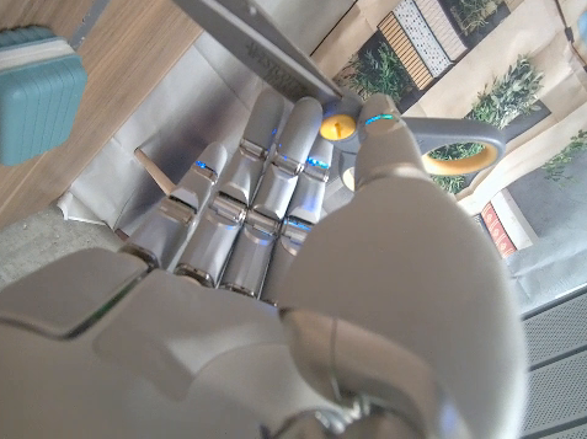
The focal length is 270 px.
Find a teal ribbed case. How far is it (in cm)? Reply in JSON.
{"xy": [23, 119], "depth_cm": 22.8}
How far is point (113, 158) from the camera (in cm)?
60.1
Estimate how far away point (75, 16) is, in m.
0.25
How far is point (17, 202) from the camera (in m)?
0.49
